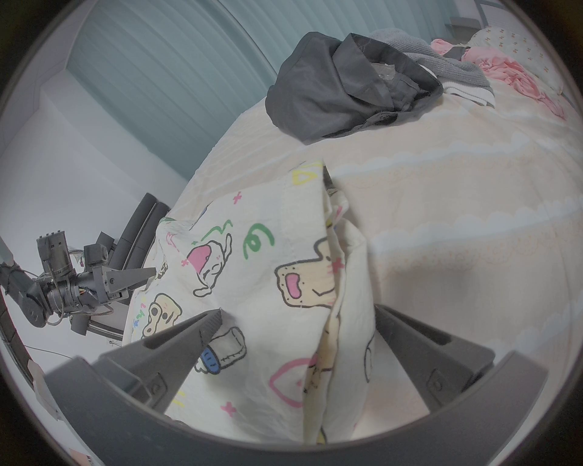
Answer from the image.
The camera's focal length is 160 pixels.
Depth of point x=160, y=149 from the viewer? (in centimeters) 137.1 centimeters
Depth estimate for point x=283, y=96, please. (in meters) 0.206 meters
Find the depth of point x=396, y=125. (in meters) 0.136 meters
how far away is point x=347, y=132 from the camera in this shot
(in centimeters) 17.1 centimeters
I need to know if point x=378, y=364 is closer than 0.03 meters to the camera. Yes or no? no
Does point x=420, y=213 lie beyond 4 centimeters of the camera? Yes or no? yes
